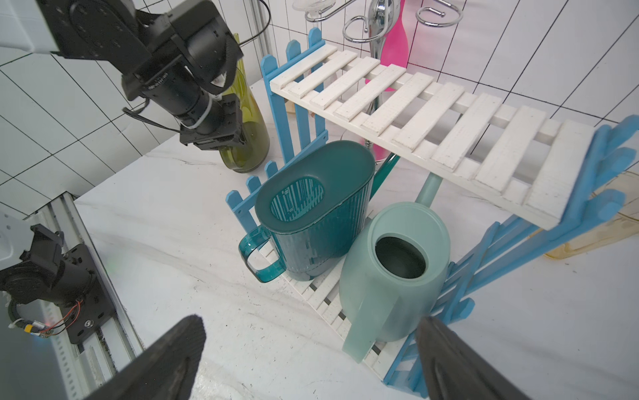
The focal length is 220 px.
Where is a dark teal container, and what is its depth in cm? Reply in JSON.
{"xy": [289, 210], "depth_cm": 30.3}
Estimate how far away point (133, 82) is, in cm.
26.0
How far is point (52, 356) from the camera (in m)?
0.380
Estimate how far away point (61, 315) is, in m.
0.414
